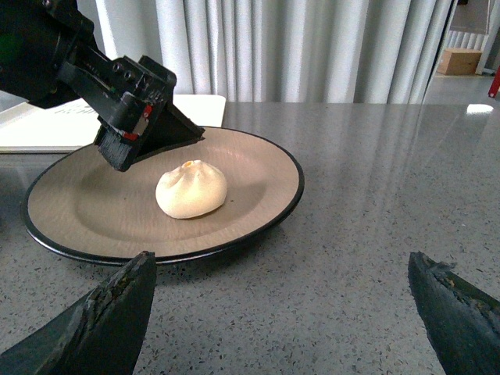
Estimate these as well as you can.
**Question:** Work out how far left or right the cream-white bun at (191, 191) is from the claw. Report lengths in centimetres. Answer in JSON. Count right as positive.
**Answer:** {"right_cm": -5.3}

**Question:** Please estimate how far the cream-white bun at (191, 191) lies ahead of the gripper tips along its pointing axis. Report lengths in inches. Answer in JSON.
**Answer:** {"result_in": 5.1}

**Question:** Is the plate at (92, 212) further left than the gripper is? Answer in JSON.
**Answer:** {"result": true}

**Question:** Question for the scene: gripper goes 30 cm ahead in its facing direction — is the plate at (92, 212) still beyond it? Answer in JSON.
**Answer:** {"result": false}

